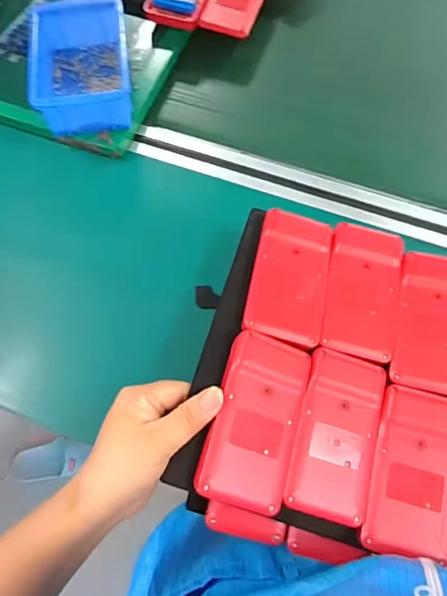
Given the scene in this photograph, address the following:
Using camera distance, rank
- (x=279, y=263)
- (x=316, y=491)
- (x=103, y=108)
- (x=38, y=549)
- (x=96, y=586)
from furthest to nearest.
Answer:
(x=96, y=586), (x=103, y=108), (x=279, y=263), (x=316, y=491), (x=38, y=549)

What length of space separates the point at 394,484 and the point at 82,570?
0.892 m

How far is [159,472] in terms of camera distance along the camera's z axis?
0.315 metres

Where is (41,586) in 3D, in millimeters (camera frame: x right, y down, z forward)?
(-117, 186, 294)

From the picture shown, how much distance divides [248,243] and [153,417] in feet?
0.565

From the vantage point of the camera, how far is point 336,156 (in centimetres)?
57.7

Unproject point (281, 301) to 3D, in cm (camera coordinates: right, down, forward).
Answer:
(4.6, 0.3, 37.3)

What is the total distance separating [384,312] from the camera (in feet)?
1.262

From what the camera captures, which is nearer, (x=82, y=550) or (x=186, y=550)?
(x=82, y=550)

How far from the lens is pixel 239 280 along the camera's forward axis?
15.20 inches

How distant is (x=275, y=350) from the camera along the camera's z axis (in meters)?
0.350

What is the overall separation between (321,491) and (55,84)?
507 millimetres

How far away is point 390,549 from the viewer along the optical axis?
32.1 cm

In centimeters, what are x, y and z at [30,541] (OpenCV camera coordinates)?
(-12.2, 15.4, 28.9)

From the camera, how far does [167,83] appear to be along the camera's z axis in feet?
1.849

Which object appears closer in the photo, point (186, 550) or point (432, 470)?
point (432, 470)

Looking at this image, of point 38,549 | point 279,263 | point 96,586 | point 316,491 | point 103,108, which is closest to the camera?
point 38,549

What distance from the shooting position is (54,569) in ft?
0.967

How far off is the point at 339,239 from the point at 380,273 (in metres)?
0.045

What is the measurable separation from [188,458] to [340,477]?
0.365 feet

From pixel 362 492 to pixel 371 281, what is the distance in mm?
169

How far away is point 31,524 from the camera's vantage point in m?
0.299
